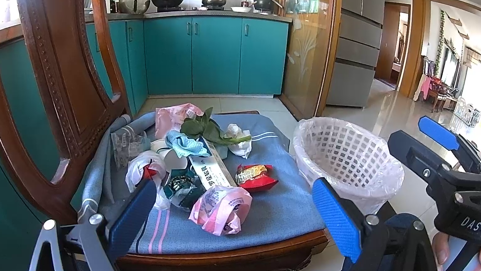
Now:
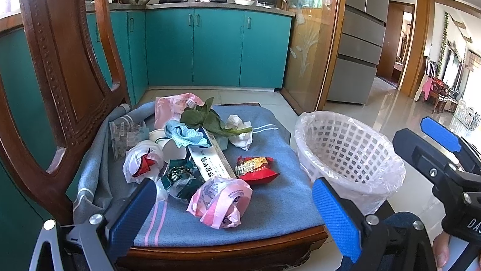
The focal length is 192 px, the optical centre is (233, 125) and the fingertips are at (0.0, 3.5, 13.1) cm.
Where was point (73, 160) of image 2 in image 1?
[77, 170]
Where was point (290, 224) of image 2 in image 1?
[290, 229]
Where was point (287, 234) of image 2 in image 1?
[288, 238]
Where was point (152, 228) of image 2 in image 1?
[156, 236]
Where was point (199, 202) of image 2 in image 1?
[201, 210]
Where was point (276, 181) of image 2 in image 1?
[275, 188]
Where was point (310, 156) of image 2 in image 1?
[309, 162]
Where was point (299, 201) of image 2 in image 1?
[299, 207]
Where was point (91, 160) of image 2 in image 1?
[95, 171]
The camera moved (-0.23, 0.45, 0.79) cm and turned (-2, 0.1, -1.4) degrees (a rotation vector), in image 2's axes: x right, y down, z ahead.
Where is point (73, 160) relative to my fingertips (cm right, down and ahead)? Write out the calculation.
Match in image 1: (77, 170)
Lens distortion: too large to triangulate
Depth by eye ≈ 22.1 cm
Right of the camera ≈ -25.3 cm
Down from the camera ≈ 5.4 cm
Offset = (right, down, depth) − fingertips = (-25.3, 5.4, 22.1) − (0.0, 3.5, 13.1) = (-25.3, 1.9, 9.0) cm
Between the fingers? no
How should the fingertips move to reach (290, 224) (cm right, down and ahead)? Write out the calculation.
Match in image 1: (290, 229)
Lens distortion: too large to triangulate
Depth by eye ≈ 23.9 cm
Right of the camera ≈ 8.1 cm
Down from the camera ≈ 14.0 cm
Offset = (right, down, depth) − fingertips = (8.1, 14.0, 23.9) − (0.0, 3.5, 13.1) = (8.1, 10.5, 10.8) cm
Between the fingers? no
